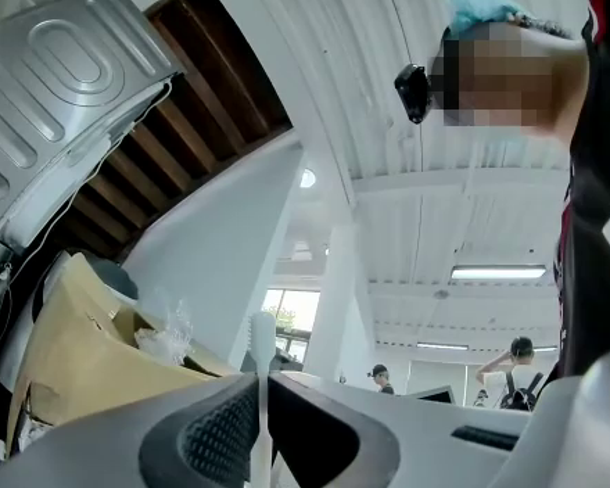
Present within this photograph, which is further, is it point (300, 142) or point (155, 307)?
point (300, 142)

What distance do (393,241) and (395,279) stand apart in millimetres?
856

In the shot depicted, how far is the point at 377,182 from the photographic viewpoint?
1906mm

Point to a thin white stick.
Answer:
(261, 332)

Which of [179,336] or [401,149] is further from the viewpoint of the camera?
[401,149]

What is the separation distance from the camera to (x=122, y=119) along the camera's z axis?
1.635 feet

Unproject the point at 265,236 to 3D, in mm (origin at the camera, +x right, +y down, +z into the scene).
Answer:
(-204, -42, 1088)

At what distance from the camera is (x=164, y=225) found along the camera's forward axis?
1.764 meters

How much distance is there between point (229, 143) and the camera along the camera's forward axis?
4.902 ft

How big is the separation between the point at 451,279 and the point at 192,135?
3517 mm

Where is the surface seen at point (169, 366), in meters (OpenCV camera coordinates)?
(-0.217, 0.202, 0.260)

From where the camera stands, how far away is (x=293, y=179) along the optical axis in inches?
53.39

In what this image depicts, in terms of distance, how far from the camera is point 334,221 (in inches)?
83.86

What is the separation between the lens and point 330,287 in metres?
1.770

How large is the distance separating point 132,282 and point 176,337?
34.71 inches

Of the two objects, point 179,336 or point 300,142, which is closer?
point 179,336

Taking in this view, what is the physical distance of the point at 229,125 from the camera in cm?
144.7

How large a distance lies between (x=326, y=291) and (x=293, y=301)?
180.6 cm
